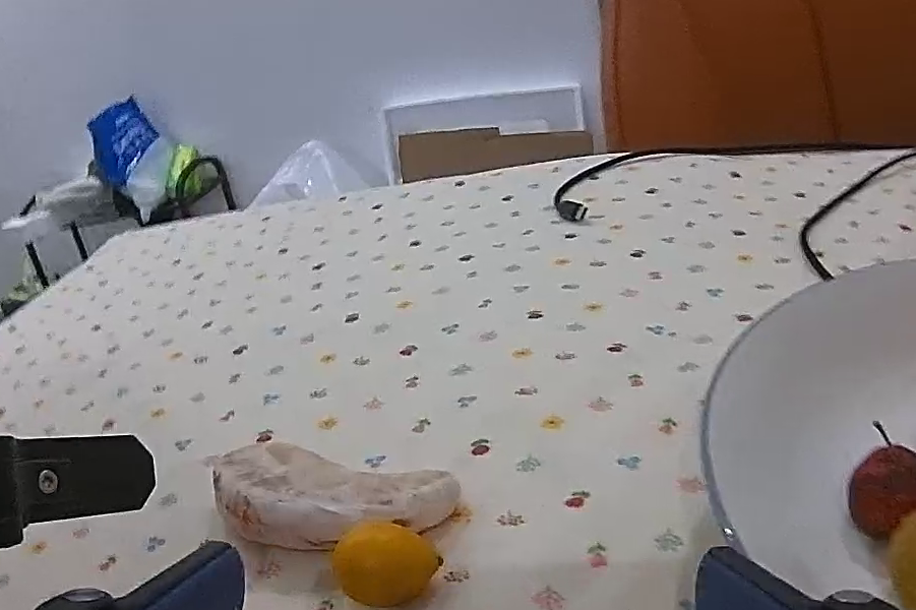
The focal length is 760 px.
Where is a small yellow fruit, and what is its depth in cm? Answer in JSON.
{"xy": [386, 564], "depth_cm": 20.2}
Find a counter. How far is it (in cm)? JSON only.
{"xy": [445, 330], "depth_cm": 33.8}
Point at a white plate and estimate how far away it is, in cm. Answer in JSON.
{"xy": [771, 371], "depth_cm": 21.5}
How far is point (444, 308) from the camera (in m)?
0.353
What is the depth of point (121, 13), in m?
1.698
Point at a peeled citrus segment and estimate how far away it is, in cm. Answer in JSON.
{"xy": [333, 503], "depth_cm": 22.1}
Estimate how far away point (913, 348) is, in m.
0.229
